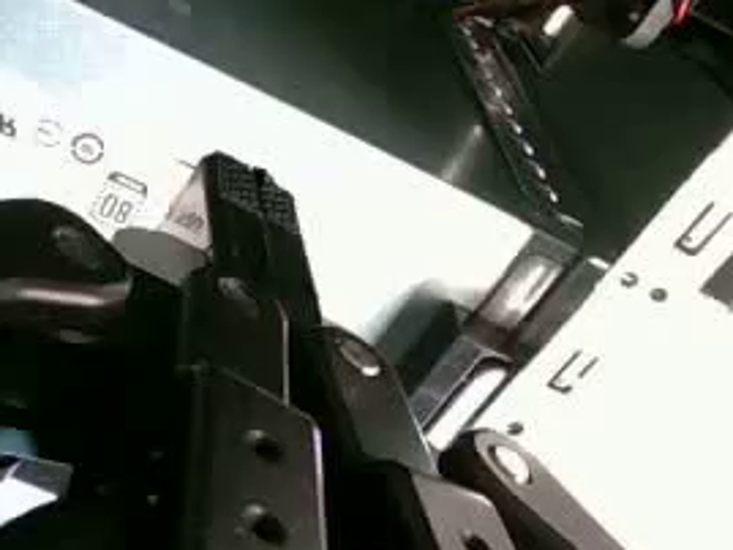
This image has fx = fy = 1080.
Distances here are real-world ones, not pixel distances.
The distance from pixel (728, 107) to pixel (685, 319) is 0.243 meters.
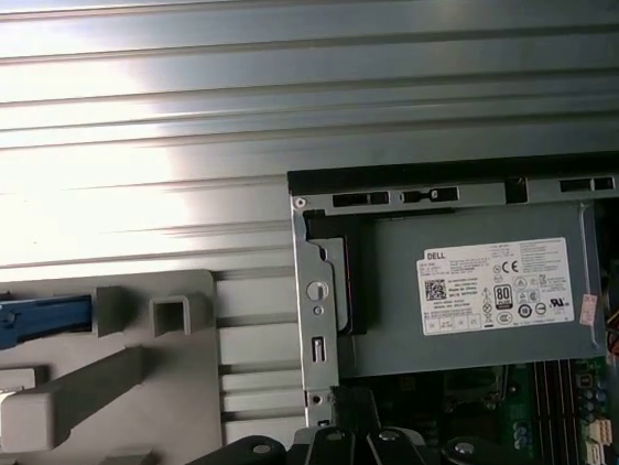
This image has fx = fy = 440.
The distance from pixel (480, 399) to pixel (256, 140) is 0.286 meters.
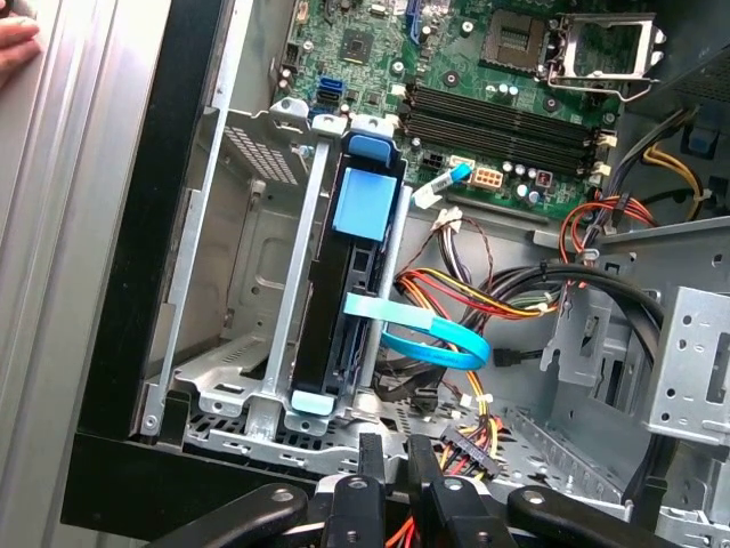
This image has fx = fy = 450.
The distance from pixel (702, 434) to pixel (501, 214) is 0.191 meters.
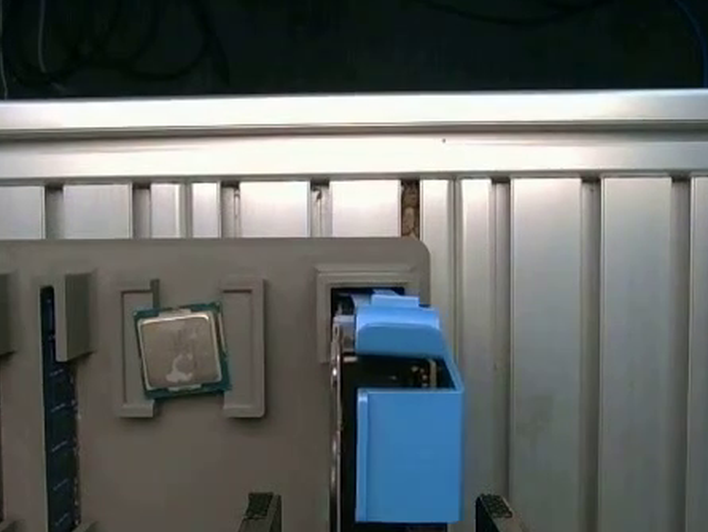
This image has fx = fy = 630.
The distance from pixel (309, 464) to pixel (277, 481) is 0.016 meters.
